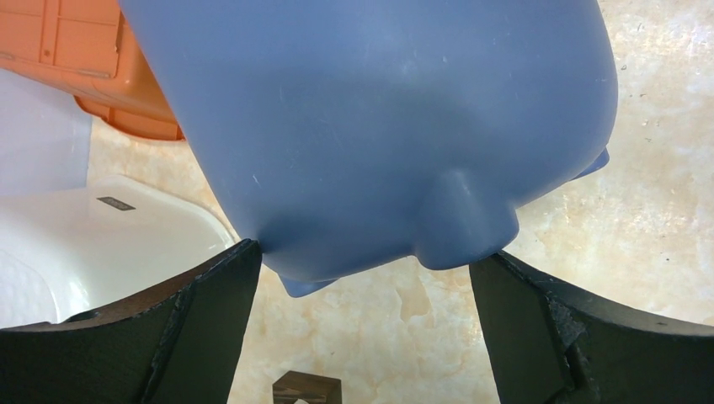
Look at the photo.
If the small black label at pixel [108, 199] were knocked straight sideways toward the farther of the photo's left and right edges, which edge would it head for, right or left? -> right
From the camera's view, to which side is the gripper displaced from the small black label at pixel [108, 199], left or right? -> right
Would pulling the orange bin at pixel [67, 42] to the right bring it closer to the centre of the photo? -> yes
